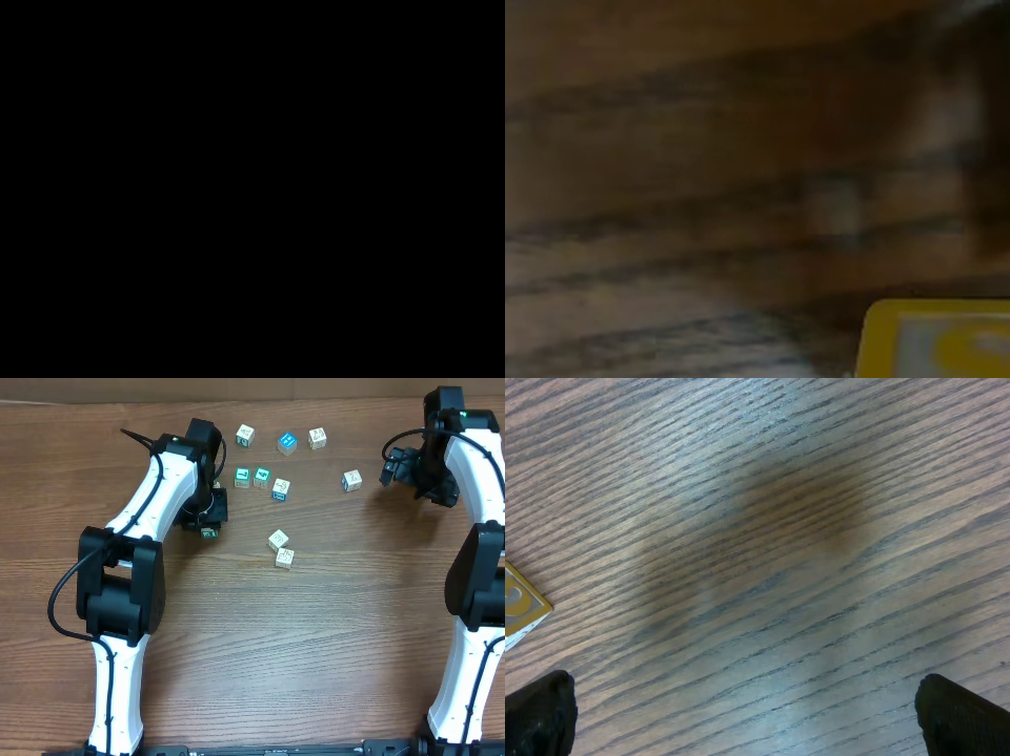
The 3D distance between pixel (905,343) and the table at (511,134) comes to 52 millimeters.
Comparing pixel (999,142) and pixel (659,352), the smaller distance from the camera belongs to pixel (999,142).
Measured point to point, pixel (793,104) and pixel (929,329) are 31 millimeters apart.
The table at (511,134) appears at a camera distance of 100 millimeters.
